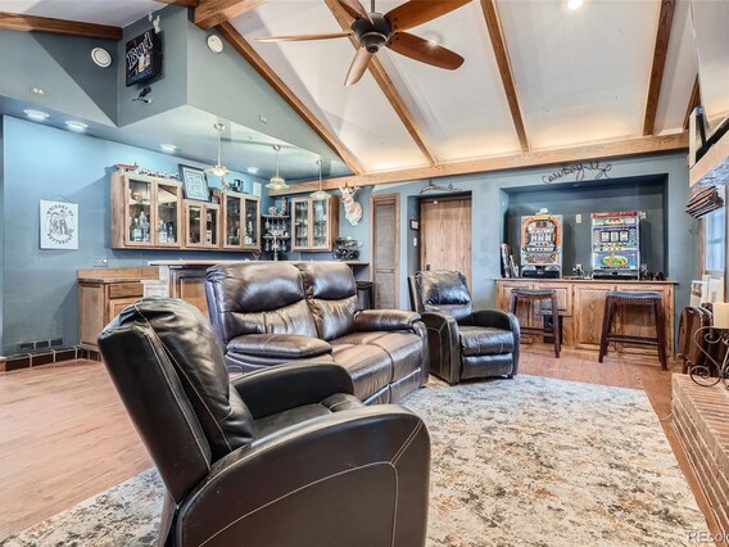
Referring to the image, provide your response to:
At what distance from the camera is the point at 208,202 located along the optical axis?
6.16 m

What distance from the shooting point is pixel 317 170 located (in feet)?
22.1

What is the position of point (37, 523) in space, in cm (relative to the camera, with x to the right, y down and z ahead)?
(-136, 104, 165)

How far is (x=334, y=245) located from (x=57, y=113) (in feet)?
13.5

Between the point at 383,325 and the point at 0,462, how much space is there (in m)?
2.50

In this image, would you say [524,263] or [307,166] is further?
[307,166]

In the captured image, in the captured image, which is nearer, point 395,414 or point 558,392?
point 395,414

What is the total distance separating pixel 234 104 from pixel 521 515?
466 centimetres

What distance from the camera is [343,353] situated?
2.55 metres

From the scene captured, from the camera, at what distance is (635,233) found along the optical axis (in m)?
4.76

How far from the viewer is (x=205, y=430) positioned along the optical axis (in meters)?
1.06

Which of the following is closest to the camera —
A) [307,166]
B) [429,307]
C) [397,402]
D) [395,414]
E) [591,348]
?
[395,414]

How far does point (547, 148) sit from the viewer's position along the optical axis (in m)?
5.27

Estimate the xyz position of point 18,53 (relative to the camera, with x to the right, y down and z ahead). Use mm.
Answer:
(-3338, -2124, 3825)

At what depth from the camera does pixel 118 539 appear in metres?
1.54

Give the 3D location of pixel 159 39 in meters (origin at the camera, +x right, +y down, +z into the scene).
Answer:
(-2.15, -2.46, 4.19)

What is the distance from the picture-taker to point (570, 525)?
163cm

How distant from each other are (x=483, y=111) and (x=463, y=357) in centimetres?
316

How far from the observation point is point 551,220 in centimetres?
525

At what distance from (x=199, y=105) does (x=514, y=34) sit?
10.6 feet

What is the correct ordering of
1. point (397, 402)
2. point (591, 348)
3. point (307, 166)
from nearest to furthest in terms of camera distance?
point (397, 402) → point (591, 348) → point (307, 166)

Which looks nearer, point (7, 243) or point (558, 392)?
point (558, 392)

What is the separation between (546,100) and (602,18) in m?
1.03
